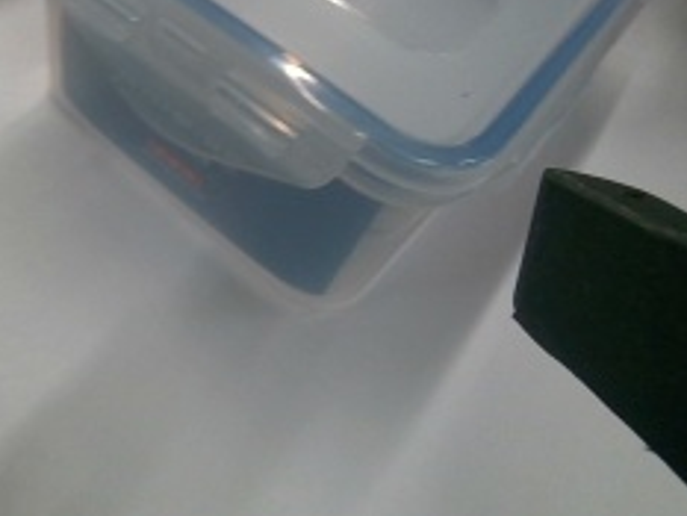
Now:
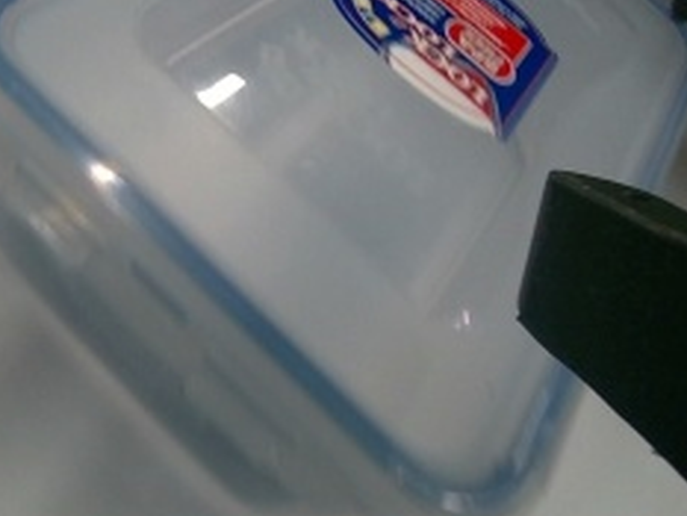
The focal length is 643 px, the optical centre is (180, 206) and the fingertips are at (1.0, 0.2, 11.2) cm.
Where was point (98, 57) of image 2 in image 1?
out of view
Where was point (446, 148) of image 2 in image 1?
out of view
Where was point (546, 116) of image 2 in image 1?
out of view
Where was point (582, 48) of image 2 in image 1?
out of view
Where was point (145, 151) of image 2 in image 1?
out of view
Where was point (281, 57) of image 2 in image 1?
out of view
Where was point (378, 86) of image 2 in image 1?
out of view
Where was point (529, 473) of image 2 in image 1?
[506, 143]
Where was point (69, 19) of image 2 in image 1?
out of view
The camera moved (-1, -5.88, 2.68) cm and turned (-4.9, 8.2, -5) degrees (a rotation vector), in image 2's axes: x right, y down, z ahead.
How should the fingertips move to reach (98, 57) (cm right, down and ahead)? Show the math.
Match in image 1: out of view, so can't triangulate
Depth by eye ≈ 11.2 cm
Right of the camera = (x − centre x) × depth ÷ focal length = (98 − 180) × 11.2 ÷ 643 = -1.4 cm
Down from the camera = (y − centre y) × depth ÷ focal length = (57 − 206) × 11.2 ÷ 643 = -2.6 cm
From the fingertips = (right, down, depth) − fingertips = (-1.4, -2.6, 11.2) − (1.0, 0.2, 11.2) = (-2.4, -2.8, 0.0) cm
Is that point where the fingertips would close? no
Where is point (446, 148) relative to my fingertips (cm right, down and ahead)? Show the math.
Match in image 1: out of view, so can't triangulate
Depth by eye ≈ 12.6 cm
Right of the camera = (x − centre x) × depth ÷ focal length = (446 − 180) × 12.6 ÷ 643 = 5.2 cm
Down from the camera = (y − centre y) × depth ÷ focal length = (148 − 206) × 12.6 ÷ 643 = -1.1 cm
From the fingertips = (right, down, depth) − fingertips = (5.2, -1.1, 12.6) − (1.0, 0.2, 11.2) = (4.2, -1.3, 1.4) cm
Is that point where the fingertips would close? no
